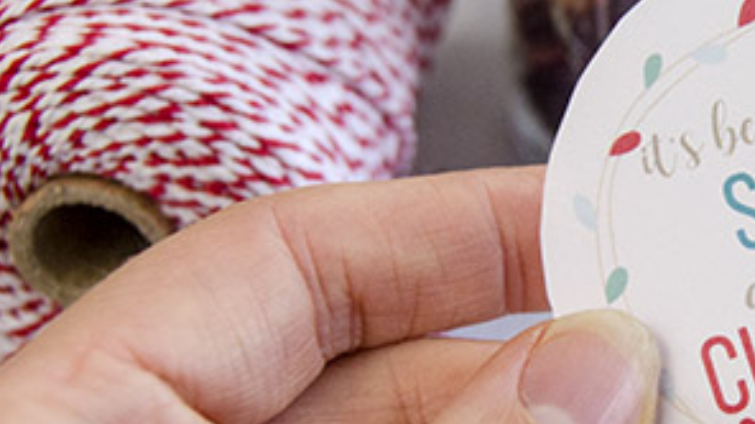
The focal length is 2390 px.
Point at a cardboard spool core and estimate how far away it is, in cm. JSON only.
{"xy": [80, 233], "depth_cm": 30.9}
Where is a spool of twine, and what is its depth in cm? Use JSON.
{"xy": [179, 19], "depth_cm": 30.0}
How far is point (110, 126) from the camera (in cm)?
29.0
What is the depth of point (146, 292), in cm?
25.7
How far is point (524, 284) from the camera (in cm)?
29.3
